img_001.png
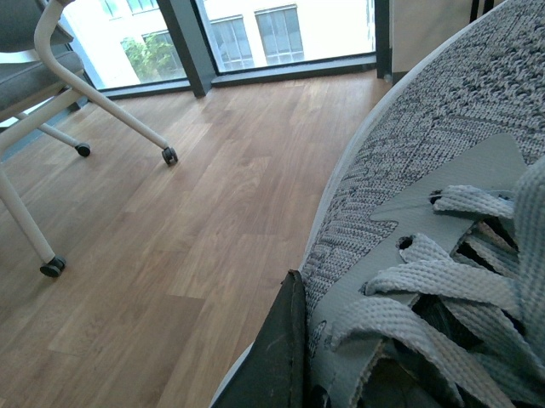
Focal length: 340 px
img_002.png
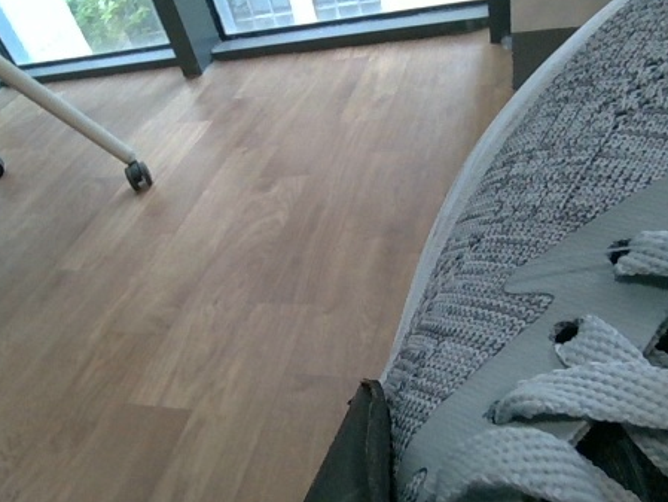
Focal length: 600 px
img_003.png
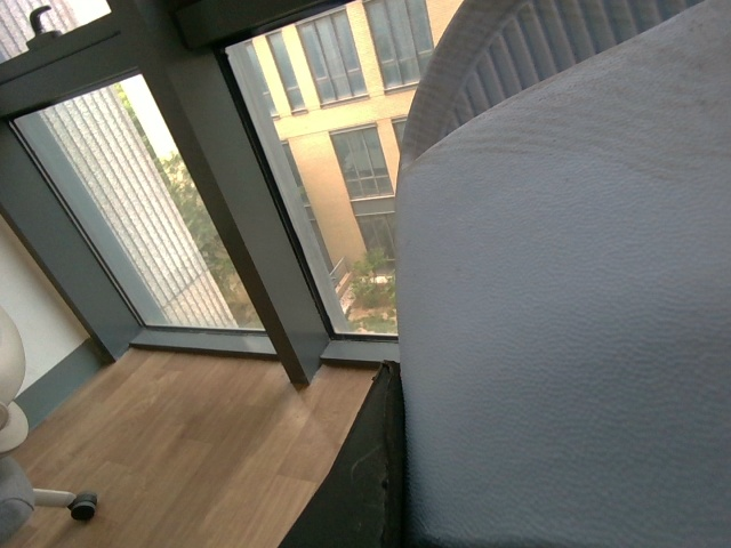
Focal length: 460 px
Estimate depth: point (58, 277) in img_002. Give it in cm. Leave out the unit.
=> 108.8
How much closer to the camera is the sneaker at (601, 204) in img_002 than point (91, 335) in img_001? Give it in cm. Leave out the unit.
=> 63.8
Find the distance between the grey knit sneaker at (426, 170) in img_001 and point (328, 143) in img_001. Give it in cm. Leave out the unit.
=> 100.5
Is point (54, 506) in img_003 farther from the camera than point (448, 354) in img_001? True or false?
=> True.
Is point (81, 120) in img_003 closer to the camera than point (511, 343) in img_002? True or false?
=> False.
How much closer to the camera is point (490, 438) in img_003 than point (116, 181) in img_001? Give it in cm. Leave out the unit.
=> 120.1
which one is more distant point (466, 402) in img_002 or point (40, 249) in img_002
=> point (40, 249) in img_002
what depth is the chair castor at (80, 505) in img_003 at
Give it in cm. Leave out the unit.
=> 101.4
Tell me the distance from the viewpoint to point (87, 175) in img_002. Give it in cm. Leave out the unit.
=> 143.1
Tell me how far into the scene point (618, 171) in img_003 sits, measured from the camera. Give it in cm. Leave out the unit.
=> 6.5
